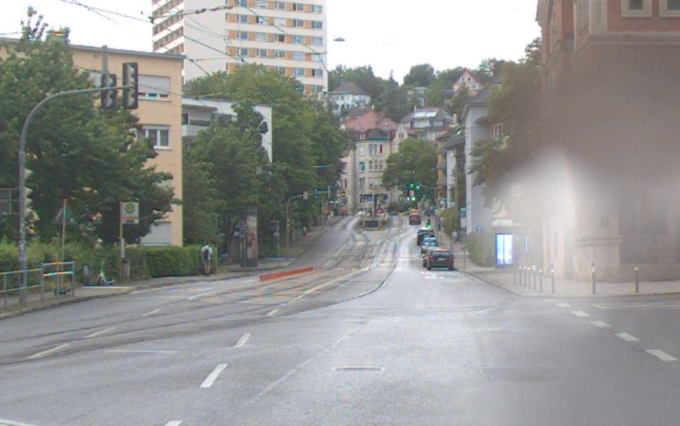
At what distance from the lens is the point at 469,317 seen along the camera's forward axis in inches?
1004

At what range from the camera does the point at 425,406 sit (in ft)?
41.7

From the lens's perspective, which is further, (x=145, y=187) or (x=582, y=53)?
(x=145, y=187)

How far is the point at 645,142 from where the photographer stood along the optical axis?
4855 centimetres

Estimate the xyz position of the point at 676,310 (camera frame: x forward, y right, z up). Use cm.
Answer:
(2542, 657, -182)

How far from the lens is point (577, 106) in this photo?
48.0 metres

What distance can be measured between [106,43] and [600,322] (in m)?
49.1

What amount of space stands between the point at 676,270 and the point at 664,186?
18.0 ft

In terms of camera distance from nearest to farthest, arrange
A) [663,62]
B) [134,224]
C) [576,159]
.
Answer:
[663,62]
[576,159]
[134,224]

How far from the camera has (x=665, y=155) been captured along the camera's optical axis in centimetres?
4842

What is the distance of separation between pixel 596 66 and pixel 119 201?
1106 inches

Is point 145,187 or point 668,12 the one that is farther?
point 145,187

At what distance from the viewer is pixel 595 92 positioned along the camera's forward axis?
44432 mm

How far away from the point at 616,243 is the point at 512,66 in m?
27.7

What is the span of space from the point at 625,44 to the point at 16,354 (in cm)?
2908

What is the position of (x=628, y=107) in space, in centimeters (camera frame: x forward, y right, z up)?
(4835, 1065, 376)

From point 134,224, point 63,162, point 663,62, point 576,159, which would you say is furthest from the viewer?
point 134,224

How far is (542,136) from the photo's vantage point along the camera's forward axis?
6663 centimetres

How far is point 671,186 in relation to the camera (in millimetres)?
48211

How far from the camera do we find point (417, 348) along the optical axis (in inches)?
759

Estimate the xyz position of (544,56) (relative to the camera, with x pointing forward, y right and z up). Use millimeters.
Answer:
(59325, 9223, 6740)

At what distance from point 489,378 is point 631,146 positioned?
3472 centimetres

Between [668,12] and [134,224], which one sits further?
[134,224]
